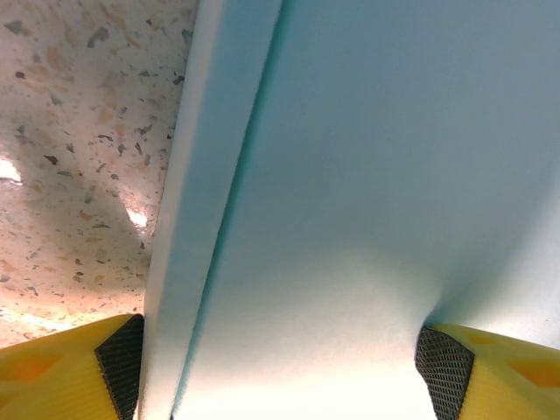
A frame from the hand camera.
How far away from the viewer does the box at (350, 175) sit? 0.068 metres
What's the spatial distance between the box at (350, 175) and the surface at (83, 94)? 0.059 metres
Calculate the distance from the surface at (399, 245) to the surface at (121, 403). 0.075 metres
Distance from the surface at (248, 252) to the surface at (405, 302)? 0.043 metres
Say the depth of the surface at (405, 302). 0.085 metres
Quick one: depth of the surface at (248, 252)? 0.071 metres
